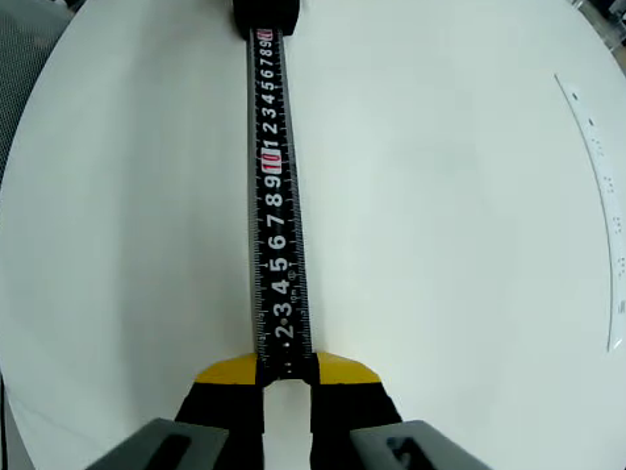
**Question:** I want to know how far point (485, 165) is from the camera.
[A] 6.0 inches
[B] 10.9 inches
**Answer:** [A]

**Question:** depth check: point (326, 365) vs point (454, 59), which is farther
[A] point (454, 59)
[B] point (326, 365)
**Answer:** [A]

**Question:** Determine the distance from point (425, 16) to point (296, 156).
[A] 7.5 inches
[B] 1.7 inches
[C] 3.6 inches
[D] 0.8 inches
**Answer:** [A]

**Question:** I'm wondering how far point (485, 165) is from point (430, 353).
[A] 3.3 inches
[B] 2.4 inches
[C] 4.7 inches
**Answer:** [C]

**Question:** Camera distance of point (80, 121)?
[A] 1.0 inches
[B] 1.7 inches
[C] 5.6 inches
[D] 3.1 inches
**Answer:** [C]

